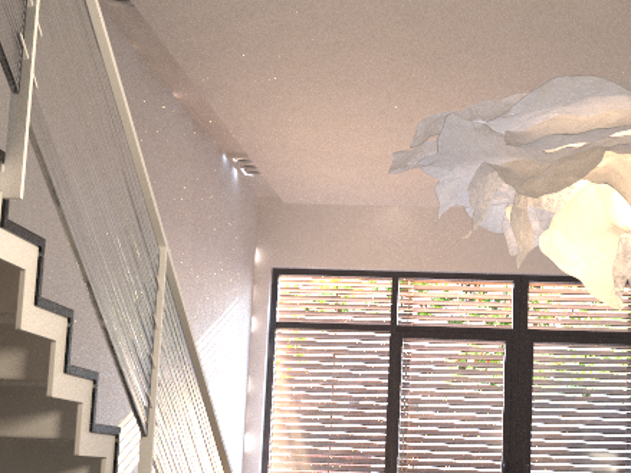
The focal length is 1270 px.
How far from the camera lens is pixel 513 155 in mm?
2775

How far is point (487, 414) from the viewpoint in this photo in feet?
37.0

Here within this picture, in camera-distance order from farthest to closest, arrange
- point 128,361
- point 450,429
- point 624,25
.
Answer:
point 450,429 > point 624,25 > point 128,361

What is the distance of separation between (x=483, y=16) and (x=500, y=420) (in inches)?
217

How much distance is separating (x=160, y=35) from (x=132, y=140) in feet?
9.28

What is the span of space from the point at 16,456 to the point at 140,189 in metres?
1.03

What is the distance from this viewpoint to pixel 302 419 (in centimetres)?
1151

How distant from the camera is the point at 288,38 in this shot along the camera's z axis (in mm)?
7099

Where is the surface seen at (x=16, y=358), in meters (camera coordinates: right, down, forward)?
(-0.92, 0.38, 4.00)

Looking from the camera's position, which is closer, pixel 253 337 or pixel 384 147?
pixel 384 147

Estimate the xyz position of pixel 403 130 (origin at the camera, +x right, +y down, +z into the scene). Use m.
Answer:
(0.61, -0.73, 8.79)

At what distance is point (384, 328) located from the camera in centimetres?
1150

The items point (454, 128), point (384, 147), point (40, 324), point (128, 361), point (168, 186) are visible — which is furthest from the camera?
point (384, 147)

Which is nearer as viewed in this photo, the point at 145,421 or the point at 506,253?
the point at 145,421

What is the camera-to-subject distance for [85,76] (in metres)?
4.00

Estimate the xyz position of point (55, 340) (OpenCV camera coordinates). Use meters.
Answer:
(-0.78, 0.32, 3.93)

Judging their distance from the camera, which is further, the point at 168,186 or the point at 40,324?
the point at 168,186

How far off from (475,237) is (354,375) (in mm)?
1662

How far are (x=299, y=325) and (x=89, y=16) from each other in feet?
25.4

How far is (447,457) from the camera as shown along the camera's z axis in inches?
443

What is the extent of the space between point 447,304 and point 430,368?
61cm

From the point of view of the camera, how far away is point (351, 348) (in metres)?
11.6

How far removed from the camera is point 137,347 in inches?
181
